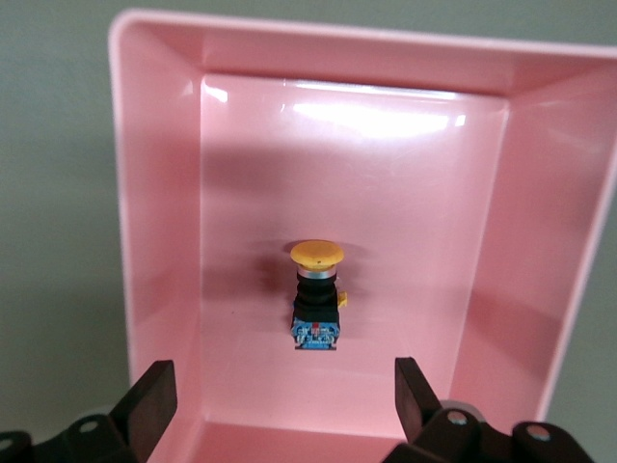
Prompt: distance from pixel x=361, y=414 to pixel x=203, y=33?
1) 661 millimetres 2) 2849 millimetres 3) 1373 millimetres 4) 319 millimetres
Response: 4

Prompt: Is pixel x=600, y=289 farther from the camera than pixel x=431, y=64?
1) No 2) Yes
Response: 2

Prompt: If I'm looking through this camera, how far away is pixel x=203, y=104?
1) 412 millimetres 2) 110 millimetres 3) 265 millimetres 4) 171 millimetres
Response: 3

Prompt: Give the depth of pixel x=520, y=120 relative to the camera.
1) 248 millimetres 2) 416 millimetres 3) 88 millimetres 4) 148 millimetres
Response: 1

Prompt: Find the depth of pixel x=351, y=174.
1) 582 millimetres 2) 1220 millimetres 3) 278 millimetres
Response: 3

Prompt: Who is nearer to the camera, pixel x=361, y=414 or pixel x=203, y=33?
1) pixel x=361, y=414 2) pixel x=203, y=33
Response: 2

Prompt: Tell me the distance between pixel x=431, y=64 and pixel x=520, y=120.
1) 92 millimetres 2) 53 millimetres 3) 30 millimetres
Response: 1

